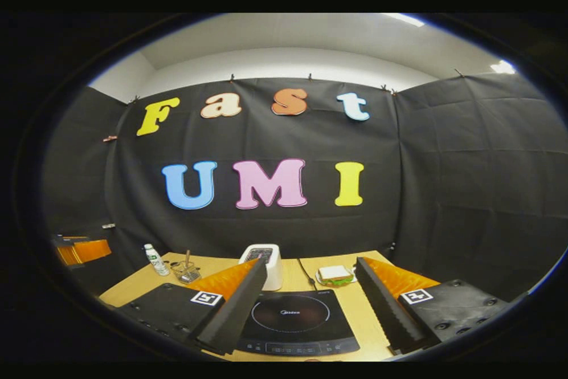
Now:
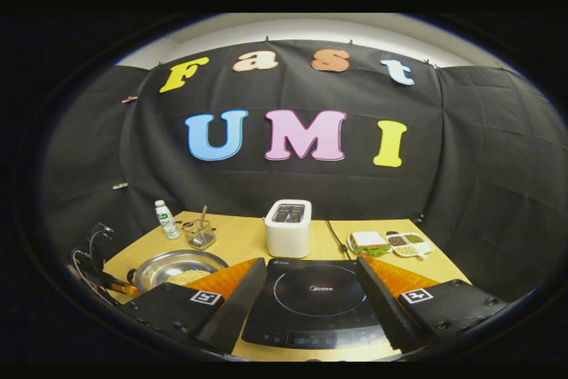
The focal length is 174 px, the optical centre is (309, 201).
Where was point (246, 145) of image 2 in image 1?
[218, 195]
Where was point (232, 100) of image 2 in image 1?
[202, 149]
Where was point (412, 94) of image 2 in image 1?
[367, 129]
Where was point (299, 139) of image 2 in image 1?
[264, 189]
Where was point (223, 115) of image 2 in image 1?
[195, 167]
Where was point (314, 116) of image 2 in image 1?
[276, 165]
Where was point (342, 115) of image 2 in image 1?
[301, 163]
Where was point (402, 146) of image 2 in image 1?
[361, 185]
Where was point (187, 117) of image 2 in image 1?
[163, 166]
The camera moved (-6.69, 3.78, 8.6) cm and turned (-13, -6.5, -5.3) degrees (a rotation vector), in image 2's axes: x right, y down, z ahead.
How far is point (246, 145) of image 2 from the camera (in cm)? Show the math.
Match in image 1: (218, 195)
Lens distortion: too large to triangulate
Depth ~ 70.1 cm
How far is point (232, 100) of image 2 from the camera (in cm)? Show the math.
Match in image 1: (202, 149)
Lens distortion: too large to triangulate
Depth ~ 59.9 cm
